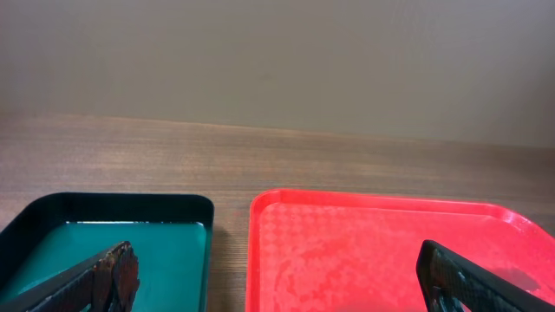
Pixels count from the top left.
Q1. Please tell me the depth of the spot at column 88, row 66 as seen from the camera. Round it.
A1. I'd say 53 cm.

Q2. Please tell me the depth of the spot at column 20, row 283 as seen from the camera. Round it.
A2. I'd say 25 cm.

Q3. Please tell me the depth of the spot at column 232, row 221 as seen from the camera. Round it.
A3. I'd say 35 cm.

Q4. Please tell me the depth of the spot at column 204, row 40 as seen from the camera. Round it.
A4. I'd say 52 cm.

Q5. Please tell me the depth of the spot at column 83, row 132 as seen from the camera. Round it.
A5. I'd say 50 cm.

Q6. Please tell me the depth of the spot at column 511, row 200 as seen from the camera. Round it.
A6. I'd say 48 cm.

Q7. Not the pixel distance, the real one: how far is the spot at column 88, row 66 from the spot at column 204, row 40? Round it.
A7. Around 23 cm, point to point.

